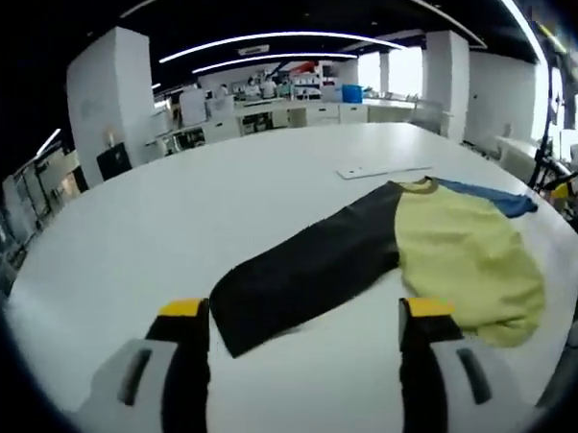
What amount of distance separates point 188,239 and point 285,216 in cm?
17.8

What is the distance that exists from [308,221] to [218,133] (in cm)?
210.5

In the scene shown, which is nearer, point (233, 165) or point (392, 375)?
point (392, 375)

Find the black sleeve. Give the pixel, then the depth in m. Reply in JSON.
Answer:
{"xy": [303, 269], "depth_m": 0.240}

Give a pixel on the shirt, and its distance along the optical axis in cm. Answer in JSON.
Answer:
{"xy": [462, 254], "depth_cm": 21.4}

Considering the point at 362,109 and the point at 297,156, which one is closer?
the point at 297,156

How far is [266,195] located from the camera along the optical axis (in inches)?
16.35

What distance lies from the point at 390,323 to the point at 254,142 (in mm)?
789

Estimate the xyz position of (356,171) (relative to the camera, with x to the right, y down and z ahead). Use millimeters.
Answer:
(163, -110, 462)

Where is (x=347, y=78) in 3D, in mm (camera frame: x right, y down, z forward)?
(1898, -4724, 5517)

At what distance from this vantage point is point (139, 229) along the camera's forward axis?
1.213ft

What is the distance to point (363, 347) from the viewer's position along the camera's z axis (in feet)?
0.516

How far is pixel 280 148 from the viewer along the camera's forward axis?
26.72 inches

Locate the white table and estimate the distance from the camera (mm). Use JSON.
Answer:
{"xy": [179, 221], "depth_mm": 375}

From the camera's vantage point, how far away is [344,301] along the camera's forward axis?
0.670ft

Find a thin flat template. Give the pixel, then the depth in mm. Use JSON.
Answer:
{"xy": [382, 169], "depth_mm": 466}

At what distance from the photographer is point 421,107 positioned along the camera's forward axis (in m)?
2.101

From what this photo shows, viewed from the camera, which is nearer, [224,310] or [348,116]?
[224,310]

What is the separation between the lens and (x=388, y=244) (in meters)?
0.257

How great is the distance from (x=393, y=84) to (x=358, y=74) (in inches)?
64.18

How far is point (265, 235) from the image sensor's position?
0.311 metres
